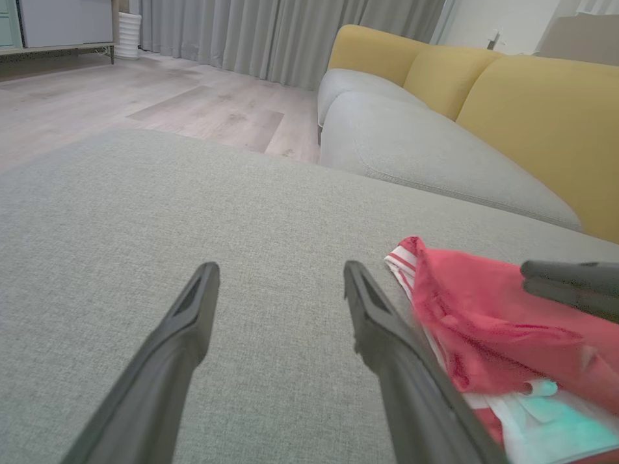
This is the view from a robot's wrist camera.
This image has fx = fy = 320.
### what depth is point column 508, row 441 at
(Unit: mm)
approx. 172 mm

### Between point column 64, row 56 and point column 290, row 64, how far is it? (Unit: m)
approx. 2.139 m

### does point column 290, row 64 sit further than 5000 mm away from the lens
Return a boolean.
false

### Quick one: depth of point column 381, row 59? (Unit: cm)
approx. 264.3 cm

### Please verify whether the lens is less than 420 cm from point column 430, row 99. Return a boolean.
true

